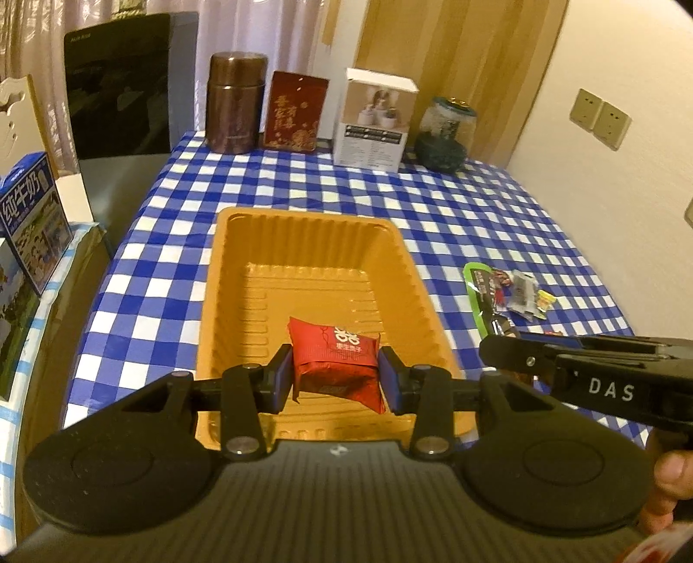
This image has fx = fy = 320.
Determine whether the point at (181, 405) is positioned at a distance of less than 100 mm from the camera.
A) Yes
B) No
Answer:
A
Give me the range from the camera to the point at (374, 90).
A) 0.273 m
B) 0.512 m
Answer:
B
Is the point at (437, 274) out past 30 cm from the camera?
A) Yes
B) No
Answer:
A
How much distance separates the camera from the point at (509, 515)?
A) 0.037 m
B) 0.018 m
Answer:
A
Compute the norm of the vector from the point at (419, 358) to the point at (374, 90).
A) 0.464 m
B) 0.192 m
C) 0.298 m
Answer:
A
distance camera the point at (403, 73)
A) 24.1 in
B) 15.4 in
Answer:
A
